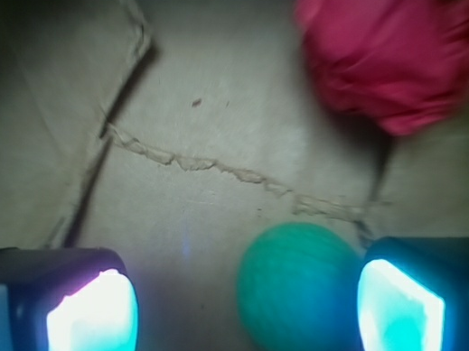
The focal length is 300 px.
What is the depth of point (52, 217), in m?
0.106
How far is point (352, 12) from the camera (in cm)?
6.9
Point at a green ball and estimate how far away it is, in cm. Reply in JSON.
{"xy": [299, 272], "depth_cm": 7.8}
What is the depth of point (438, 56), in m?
0.069
